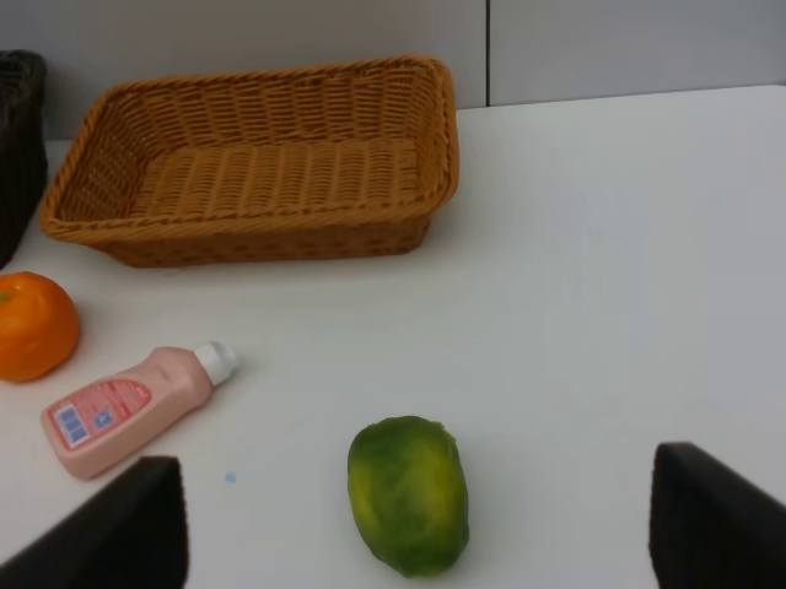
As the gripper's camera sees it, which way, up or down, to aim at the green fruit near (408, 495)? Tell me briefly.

Needs to go down.

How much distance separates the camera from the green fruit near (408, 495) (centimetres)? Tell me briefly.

About 35.6 centimeters.

